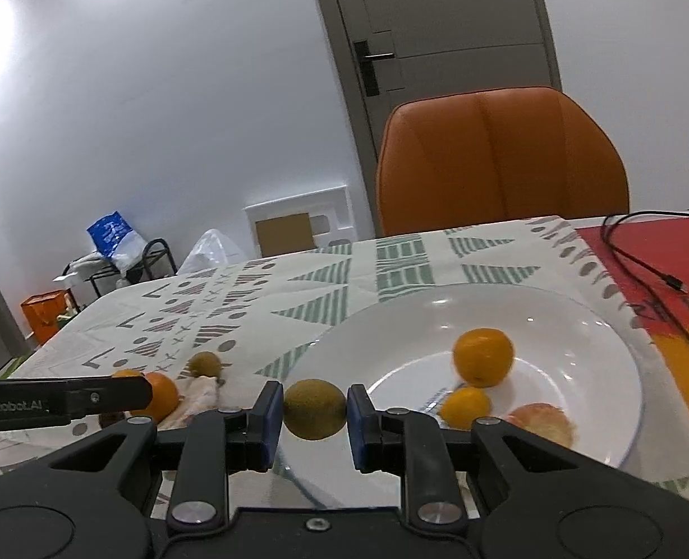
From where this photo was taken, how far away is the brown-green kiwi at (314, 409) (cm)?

12.5 cm

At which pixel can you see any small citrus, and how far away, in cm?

(465, 406), 21.7 cm

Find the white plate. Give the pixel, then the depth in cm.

(586, 325), 23.2 cm

